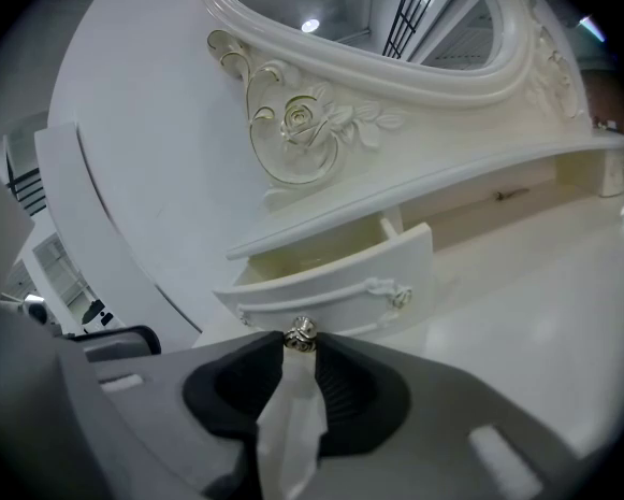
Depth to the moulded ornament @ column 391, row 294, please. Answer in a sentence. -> In this image, the depth of the moulded ornament @ column 391, row 294 is roughly 0.097m.
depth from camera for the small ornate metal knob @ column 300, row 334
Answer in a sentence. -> Along the camera's viewing axis, the small ornate metal knob @ column 300, row 334 is 0.103m out.
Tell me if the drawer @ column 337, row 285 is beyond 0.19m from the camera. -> Nope.
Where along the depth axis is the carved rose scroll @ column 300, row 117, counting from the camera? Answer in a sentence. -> Measured from the camera, the carved rose scroll @ column 300, row 117 is 0.168m away.
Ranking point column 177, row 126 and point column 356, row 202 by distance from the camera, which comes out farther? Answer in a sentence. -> In terms of distance to the camera, between point column 177, row 126 and point column 356, row 202 the larger belongs to point column 177, row 126.
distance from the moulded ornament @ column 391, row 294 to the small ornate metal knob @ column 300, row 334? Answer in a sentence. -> A straight line from the moulded ornament @ column 391, row 294 to the small ornate metal knob @ column 300, row 334 would be 0.067m long.
